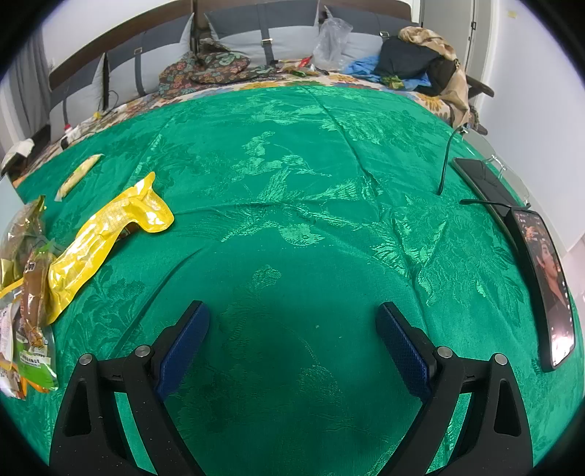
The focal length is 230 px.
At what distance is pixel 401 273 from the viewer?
13.0 centimetres

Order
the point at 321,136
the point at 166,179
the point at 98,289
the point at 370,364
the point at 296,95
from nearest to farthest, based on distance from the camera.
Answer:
1. the point at 370,364
2. the point at 98,289
3. the point at 166,179
4. the point at 321,136
5. the point at 296,95

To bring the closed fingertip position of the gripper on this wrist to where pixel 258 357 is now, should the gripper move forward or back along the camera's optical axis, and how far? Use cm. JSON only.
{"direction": "back", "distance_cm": 2.6}

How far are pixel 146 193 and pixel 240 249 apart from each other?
96 millimetres

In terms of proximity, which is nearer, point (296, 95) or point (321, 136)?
point (321, 136)

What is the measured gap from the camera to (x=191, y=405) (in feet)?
0.28

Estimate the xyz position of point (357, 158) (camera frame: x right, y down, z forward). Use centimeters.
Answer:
(6.7, -8.3, 20.6)

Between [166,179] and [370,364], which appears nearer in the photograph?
[370,364]

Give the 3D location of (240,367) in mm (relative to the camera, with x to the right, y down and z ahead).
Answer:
(-25, 63, 100)

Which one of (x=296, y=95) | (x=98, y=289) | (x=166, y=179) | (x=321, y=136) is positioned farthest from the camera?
(x=296, y=95)

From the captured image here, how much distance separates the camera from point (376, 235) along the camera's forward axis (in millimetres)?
148

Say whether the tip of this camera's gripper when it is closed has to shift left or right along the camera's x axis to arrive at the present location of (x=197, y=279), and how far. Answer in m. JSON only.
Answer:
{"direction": "left", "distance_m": 0.058}

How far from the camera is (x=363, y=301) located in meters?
0.12

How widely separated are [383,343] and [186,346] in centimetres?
9.7

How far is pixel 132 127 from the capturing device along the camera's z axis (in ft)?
1.05

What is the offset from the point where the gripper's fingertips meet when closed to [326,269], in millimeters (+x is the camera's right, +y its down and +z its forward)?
(21, -20, 4)

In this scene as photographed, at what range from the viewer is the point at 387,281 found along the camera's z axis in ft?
0.42

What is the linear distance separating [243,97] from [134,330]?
39.5 cm

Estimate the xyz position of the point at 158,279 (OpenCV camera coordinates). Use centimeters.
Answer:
(-8.6, 2.4, 13.0)

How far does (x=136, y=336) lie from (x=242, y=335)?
0.07 meters

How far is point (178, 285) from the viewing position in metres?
0.13

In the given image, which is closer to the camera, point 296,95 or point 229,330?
point 229,330

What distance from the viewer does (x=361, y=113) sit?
288mm

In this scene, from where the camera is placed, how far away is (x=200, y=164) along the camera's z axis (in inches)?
8.18

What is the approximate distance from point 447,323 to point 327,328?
77mm

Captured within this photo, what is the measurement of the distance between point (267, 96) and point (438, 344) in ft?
1.37

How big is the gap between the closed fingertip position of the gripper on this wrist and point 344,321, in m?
0.03
